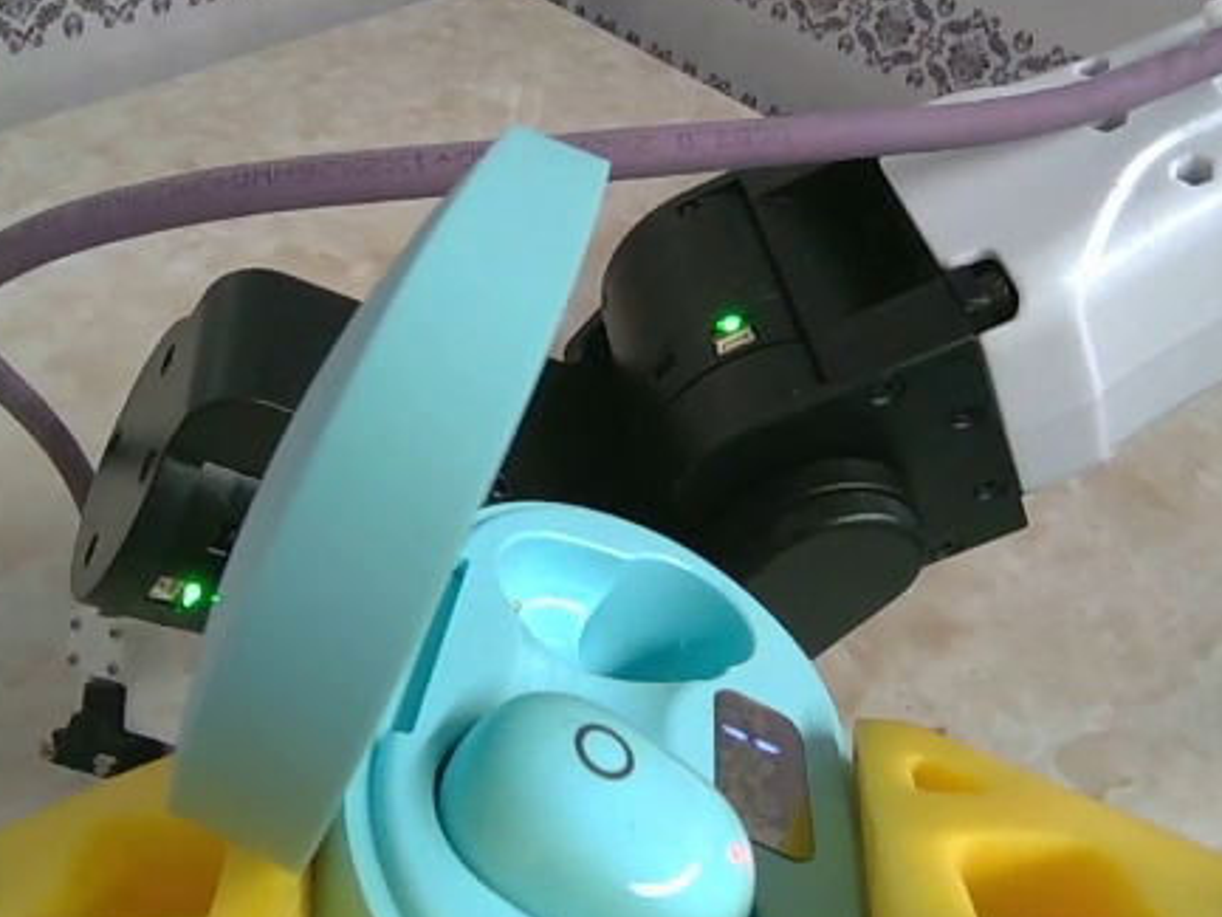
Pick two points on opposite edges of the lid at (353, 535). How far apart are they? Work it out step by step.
Actual size ≈ 5.1 cm
Endpoints: (222, 834), (531, 135)
Size in pixels = sqrt((531 - 222)^2 + (834 - 135)^2) = 764 px
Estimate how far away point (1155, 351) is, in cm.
18.5
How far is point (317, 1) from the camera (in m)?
0.777
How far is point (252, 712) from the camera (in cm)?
6.3
